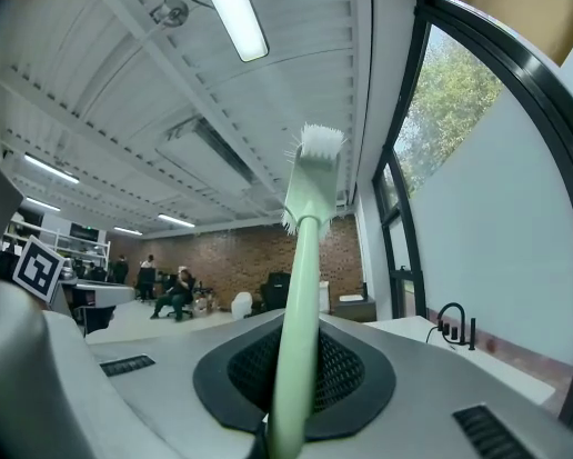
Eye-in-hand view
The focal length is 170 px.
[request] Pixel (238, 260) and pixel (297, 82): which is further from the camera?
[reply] pixel (238, 260)
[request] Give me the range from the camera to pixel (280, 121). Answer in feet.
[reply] 7.2
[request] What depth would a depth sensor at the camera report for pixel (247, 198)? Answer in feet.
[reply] 12.8
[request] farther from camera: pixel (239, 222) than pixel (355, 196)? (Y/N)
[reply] Y
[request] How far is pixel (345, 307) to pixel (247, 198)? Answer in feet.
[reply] 10.2
